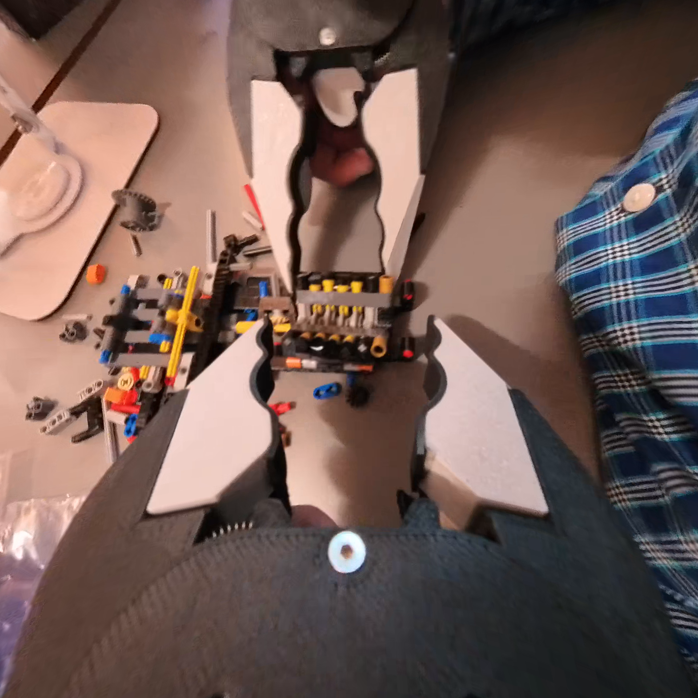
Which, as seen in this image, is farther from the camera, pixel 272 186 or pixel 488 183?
pixel 488 183

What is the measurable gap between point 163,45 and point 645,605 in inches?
20.12

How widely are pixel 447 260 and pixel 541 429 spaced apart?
137mm

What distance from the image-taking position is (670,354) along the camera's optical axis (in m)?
0.10

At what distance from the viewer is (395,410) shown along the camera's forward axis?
0.17 meters

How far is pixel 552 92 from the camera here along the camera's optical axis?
0.21 m

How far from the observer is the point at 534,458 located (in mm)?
69

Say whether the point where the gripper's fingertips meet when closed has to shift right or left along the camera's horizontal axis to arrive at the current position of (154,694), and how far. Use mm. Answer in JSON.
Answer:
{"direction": "left", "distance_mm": 24}

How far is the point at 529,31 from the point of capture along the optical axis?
224 millimetres

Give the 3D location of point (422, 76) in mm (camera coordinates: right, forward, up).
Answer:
(32, 127, 119)

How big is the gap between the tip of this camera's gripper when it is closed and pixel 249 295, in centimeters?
8.1

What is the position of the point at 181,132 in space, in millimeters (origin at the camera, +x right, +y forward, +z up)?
(-154, 269, 199)

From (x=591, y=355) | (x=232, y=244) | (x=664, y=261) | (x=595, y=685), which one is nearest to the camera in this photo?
(x=595, y=685)

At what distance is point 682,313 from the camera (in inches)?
3.94

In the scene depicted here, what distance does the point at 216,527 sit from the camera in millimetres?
62

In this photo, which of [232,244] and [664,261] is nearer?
[664,261]

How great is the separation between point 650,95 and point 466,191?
13.1 cm

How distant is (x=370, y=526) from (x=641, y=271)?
6.59 inches

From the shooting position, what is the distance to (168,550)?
53 millimetres

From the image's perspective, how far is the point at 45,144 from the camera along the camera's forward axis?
0.29m

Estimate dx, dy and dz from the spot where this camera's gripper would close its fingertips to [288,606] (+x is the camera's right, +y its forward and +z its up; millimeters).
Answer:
(-9, -108, -53)

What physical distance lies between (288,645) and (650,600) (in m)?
0.06

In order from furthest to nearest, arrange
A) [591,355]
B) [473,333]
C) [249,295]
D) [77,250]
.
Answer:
[77,250] → [249,295] → [473,333] → [591,355]

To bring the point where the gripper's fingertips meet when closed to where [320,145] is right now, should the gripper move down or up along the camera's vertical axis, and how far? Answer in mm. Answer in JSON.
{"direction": "up", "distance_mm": 113}

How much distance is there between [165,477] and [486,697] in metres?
0.07

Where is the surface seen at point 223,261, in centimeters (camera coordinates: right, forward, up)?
(-8.5, 19.9, 5.9)
